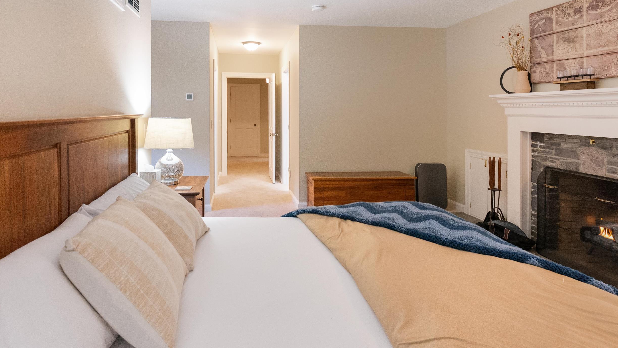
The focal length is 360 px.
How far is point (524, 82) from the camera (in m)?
3.520
